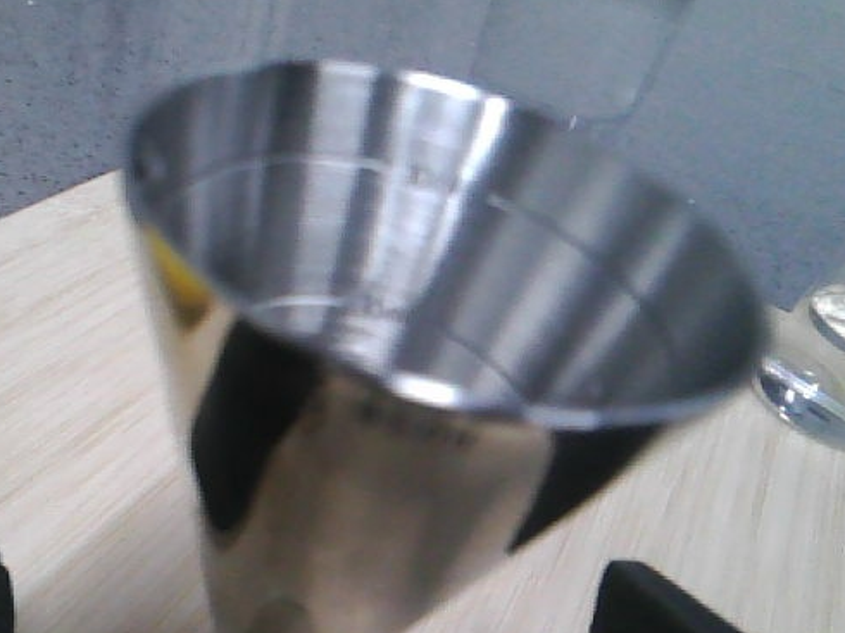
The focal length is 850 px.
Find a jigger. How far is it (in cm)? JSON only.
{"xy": [433, 311], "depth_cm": 8.3}
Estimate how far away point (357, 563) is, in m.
0.060
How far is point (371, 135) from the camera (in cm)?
7.8
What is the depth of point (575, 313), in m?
0.075
